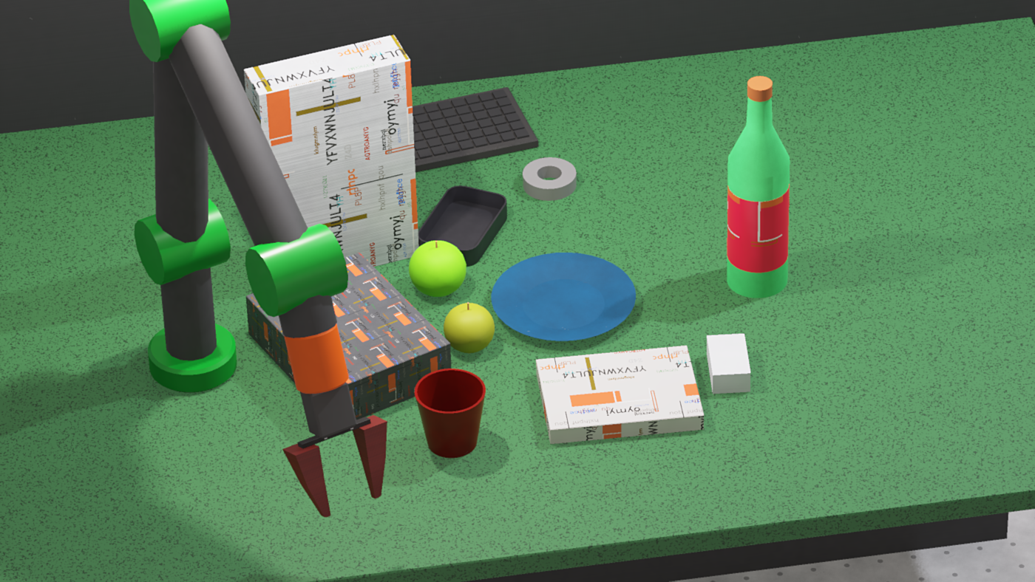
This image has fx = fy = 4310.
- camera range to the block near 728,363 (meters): 5.2
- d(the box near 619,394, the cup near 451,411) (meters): 0.2
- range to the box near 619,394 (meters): 5.2
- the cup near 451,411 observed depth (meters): 5.2
